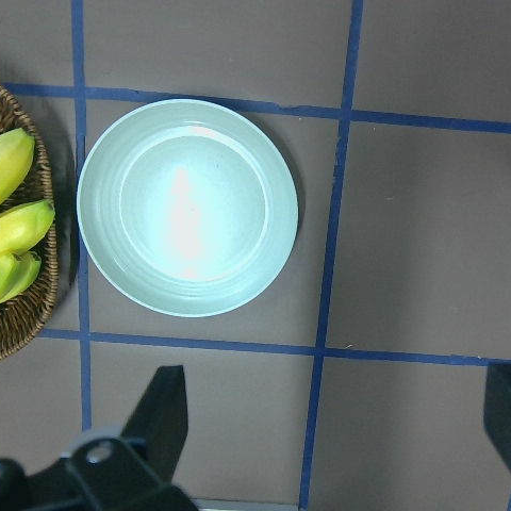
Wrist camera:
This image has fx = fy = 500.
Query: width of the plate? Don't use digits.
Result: twenty centimetres
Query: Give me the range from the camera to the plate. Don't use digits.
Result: forty-six centimetres
